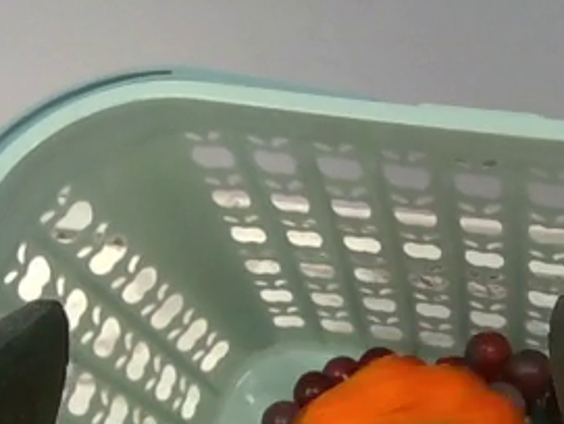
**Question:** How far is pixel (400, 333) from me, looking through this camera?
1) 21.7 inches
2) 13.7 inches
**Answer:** 2)

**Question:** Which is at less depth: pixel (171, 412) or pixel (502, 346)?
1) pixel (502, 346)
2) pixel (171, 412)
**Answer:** 1)

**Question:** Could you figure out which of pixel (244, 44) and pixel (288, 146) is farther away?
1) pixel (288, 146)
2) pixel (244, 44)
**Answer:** 2)

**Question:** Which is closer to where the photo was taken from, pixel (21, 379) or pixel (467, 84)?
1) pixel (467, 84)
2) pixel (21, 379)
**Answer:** 2)

